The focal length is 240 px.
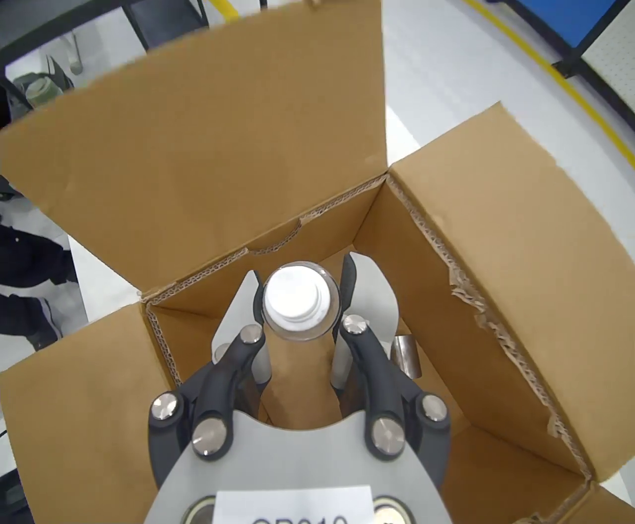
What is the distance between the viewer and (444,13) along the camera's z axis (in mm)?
1432

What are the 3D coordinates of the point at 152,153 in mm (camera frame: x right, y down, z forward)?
(-89, -61, 129)

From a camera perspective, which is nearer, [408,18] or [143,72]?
[143,72]

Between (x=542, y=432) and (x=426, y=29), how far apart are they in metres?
2.092

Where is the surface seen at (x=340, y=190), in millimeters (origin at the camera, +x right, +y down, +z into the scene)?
(24, -61, 206)

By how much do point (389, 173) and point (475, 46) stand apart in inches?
77.42

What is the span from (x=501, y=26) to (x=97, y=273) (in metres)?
2.553

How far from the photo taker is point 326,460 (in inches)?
2.25

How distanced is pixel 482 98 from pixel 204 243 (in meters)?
1.737

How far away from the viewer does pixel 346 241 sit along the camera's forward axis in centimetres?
33.7

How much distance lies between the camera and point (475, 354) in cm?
22.3

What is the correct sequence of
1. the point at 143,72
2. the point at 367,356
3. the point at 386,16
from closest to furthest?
1. the point at 367,356
2. the point at 143,72
3. the point at 386,16

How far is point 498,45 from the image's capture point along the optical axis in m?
1.369

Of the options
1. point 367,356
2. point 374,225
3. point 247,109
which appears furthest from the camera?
point 374,225

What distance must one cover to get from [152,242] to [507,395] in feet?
1.032

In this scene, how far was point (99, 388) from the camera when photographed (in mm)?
156

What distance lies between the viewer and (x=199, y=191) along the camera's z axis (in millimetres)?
154

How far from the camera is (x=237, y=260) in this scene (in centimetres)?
20.1

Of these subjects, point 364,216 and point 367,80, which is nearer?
point 367,80

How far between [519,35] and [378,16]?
7.692 ft

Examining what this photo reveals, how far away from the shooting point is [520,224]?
0.187 m

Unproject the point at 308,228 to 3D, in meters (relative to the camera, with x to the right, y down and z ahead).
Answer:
(-0.004, -0.031, 0.223)

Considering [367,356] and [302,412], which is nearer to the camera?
[367,356]
